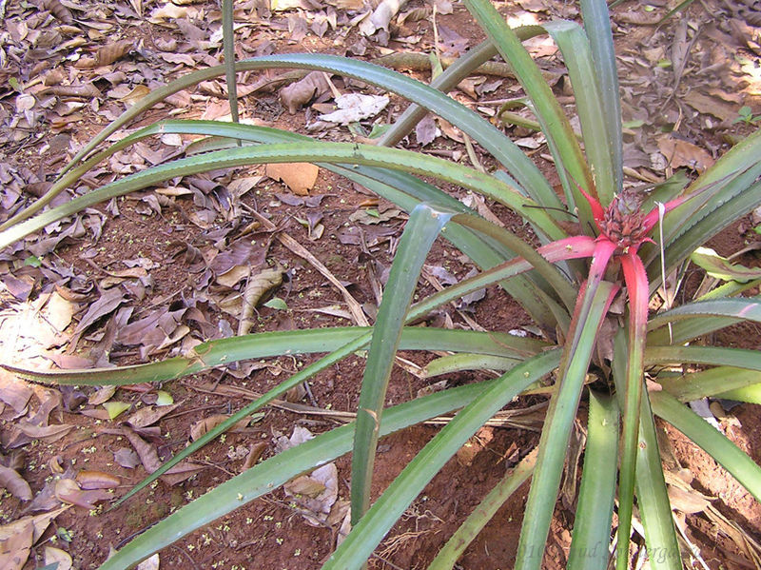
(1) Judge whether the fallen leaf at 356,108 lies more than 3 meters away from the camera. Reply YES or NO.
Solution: NO
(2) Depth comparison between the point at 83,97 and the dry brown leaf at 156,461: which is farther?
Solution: point at 83,97
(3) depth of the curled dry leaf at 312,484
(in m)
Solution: 1.1
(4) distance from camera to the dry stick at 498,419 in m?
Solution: 1.1
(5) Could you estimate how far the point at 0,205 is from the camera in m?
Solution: 1.5
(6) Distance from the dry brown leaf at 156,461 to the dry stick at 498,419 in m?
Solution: 0.4
